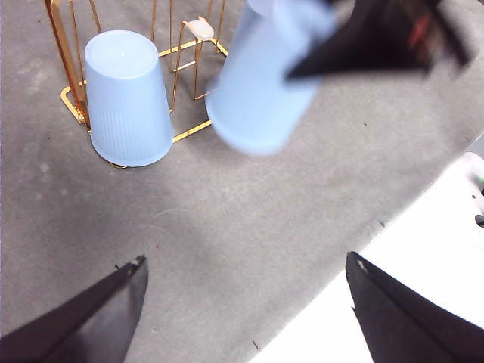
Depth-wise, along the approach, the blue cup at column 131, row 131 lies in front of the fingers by 20 centimetres.
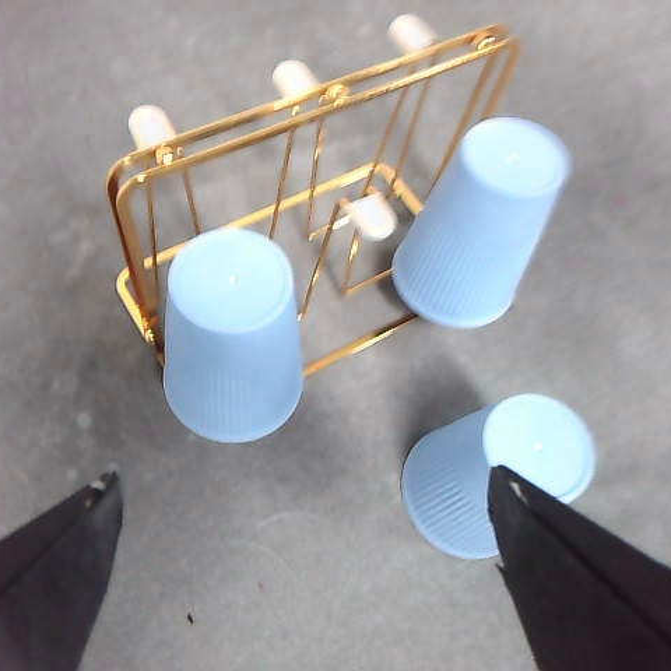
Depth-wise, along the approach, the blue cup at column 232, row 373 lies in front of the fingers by 17 centimetres.
